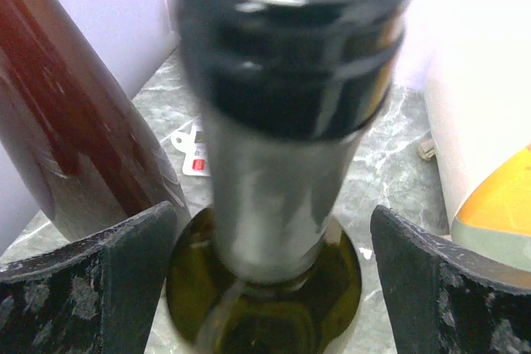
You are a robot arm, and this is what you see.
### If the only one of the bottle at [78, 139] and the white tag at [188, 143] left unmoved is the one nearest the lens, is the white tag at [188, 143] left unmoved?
No.

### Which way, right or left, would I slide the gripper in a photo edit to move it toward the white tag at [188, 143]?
Left.

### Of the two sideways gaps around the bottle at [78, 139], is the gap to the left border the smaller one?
Yes.

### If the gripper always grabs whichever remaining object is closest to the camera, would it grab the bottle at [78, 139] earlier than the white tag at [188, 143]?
Yes.

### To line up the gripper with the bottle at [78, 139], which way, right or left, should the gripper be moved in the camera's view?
Left.

